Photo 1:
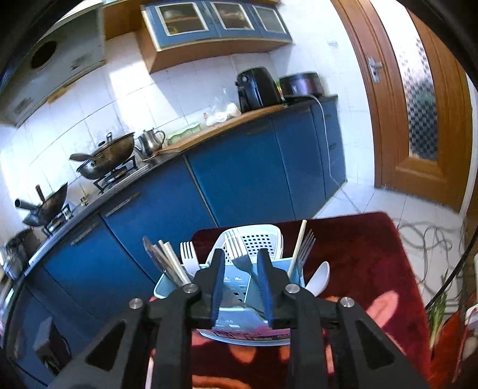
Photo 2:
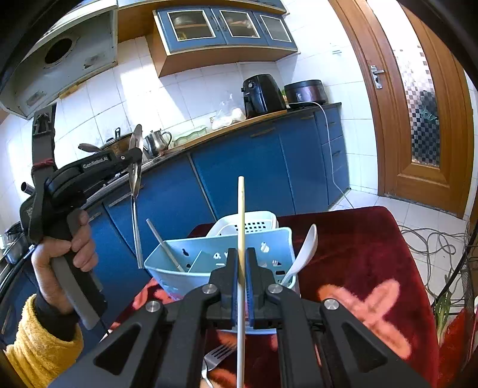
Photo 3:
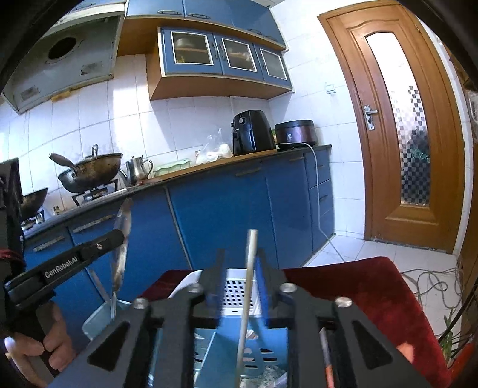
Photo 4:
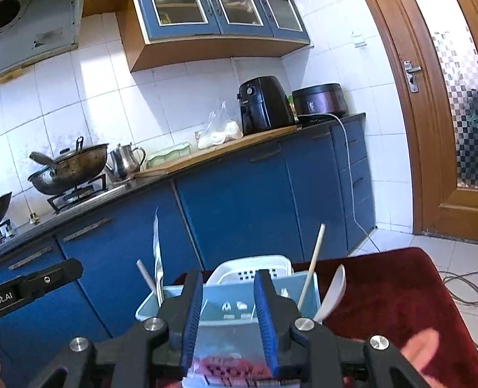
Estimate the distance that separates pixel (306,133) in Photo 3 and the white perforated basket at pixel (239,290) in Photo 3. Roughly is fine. 48 in
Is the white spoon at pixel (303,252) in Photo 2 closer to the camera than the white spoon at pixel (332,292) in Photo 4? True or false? True
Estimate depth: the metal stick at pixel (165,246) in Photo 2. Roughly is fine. 10 in
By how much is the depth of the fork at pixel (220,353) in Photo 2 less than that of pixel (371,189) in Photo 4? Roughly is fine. 51 in
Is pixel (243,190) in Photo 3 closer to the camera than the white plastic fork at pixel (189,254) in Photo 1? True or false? False
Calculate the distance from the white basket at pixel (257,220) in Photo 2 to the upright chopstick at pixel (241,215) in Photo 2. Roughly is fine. 9 in
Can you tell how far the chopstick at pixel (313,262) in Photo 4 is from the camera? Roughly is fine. 9 in
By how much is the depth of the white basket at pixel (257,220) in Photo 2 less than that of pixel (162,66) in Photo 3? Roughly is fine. 13 in
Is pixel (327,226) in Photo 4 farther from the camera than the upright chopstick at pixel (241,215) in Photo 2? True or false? True
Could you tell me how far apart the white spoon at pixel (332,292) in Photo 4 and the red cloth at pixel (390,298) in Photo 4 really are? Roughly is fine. 8 in
